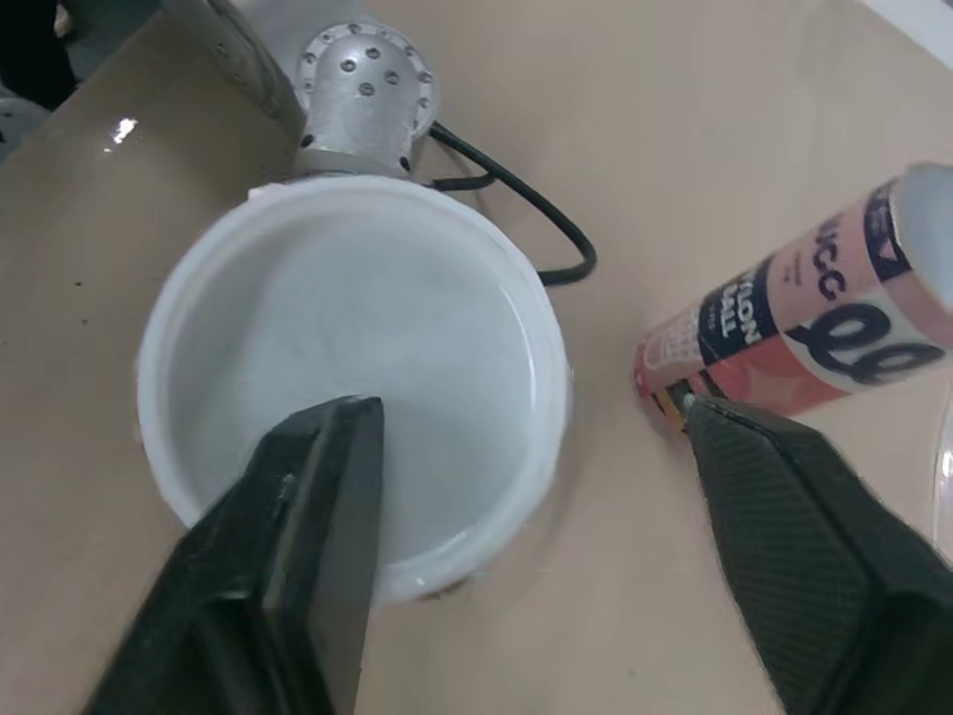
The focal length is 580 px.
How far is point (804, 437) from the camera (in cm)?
7.5
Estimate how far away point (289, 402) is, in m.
0.101
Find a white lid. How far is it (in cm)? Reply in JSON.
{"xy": [350, 380], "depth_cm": 10.4}
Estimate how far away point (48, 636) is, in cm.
18.2
